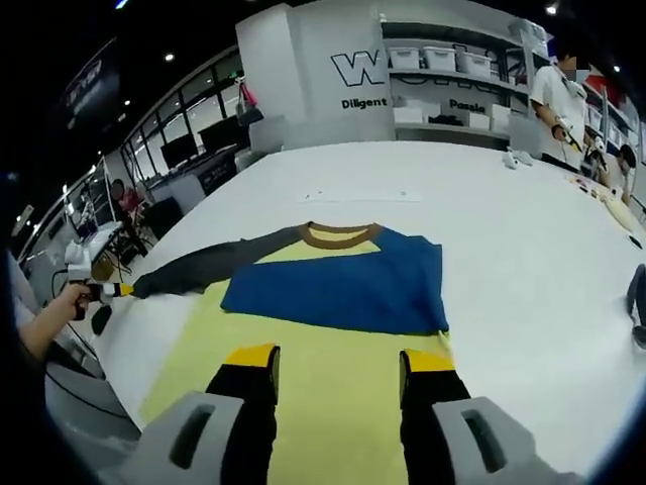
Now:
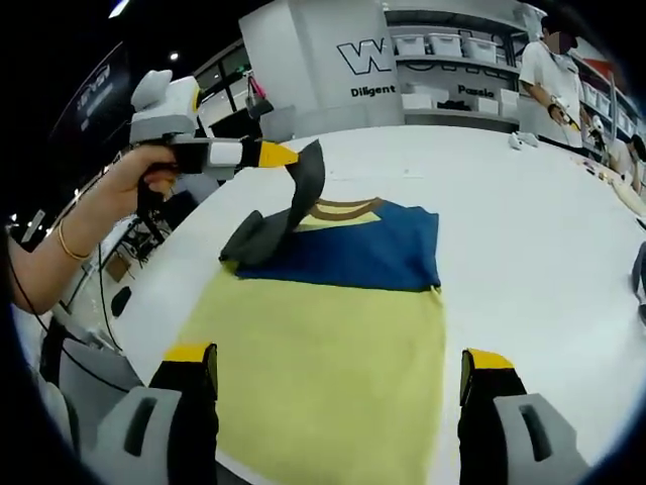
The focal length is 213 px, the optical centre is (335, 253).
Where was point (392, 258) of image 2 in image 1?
[394, 296]
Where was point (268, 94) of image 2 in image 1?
[259, 102]
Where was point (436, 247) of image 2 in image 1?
[441, 284]
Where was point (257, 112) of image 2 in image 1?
[247, 120]
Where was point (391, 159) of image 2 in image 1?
[386, 178]
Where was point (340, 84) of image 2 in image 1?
[332, 95]
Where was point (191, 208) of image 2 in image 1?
[176, 218]
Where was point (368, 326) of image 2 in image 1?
[372, 374]
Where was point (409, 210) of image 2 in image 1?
[410, 240]
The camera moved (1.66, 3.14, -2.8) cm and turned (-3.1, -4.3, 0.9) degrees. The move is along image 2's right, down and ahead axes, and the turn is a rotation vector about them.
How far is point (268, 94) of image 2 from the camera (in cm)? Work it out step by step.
Match in image 1: (259, 102)
Lens distortion: too large to triangulate
Estimated depth ≈ 199.6 cm
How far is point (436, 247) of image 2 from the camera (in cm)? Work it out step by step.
Match in image 1: (441, 284)
Lens distortion: too large to triangulate
Estimated depth ≈ 27.3 cm
